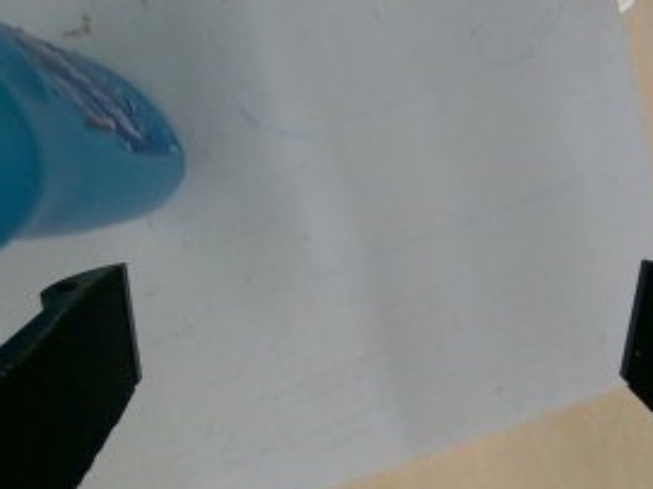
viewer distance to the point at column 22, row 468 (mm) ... 65
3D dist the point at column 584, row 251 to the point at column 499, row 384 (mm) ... 87
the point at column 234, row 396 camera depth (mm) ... 287
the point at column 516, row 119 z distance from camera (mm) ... 275
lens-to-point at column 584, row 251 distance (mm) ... 288
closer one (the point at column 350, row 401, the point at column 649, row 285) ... point at column 649, row 285
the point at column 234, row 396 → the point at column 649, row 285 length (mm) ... 234
